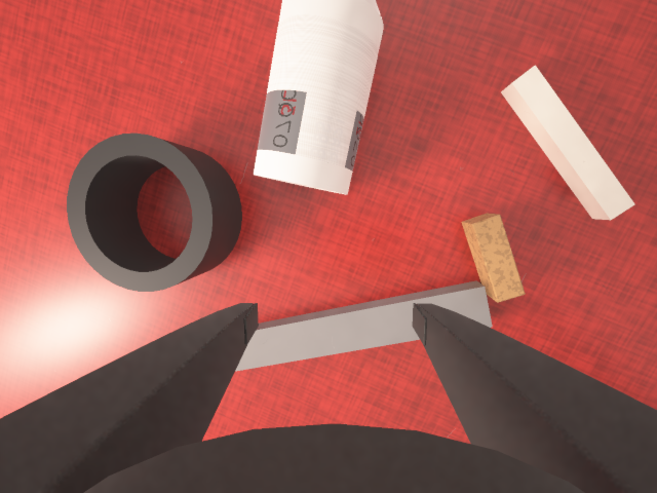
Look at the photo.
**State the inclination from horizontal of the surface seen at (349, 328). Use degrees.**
0

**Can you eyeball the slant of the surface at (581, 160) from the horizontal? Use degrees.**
0

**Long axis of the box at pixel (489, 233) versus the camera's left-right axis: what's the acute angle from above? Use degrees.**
70

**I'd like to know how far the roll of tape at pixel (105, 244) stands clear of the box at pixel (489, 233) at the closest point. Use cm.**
16.5

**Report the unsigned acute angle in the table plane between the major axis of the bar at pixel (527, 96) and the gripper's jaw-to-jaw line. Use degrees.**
53

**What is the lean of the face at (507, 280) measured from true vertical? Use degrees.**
90

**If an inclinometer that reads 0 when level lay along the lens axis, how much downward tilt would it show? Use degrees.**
80

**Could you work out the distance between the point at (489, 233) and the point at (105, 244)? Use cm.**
25.9

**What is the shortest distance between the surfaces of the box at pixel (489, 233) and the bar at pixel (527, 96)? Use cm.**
5.3

